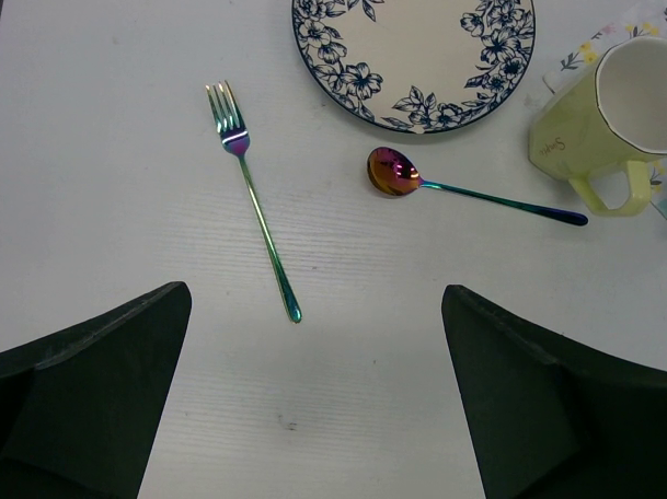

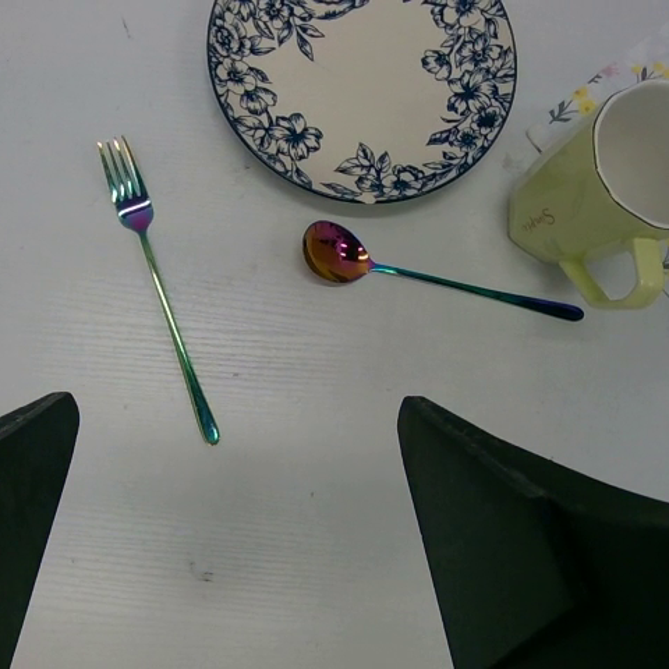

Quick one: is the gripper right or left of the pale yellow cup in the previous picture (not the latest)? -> left
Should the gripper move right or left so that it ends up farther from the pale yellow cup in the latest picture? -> left
